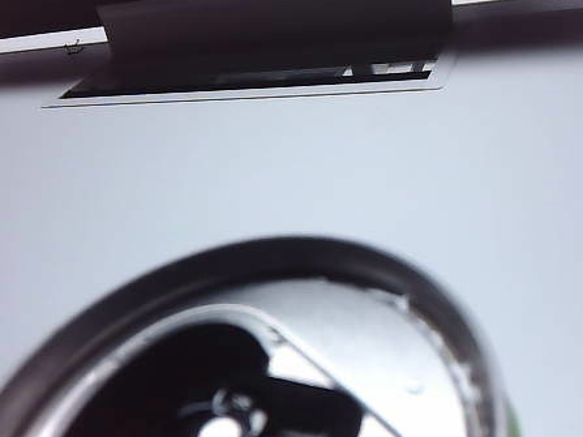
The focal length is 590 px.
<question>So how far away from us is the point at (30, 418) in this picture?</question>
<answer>It's about 25.0 centimeters away.</answer>
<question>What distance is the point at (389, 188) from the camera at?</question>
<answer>About 33.5 centimeters from the camera.</answer>
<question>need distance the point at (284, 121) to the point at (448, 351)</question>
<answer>Best guess: 24.6 centimeters.</answer>
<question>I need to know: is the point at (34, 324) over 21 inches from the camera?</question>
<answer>no</answer>
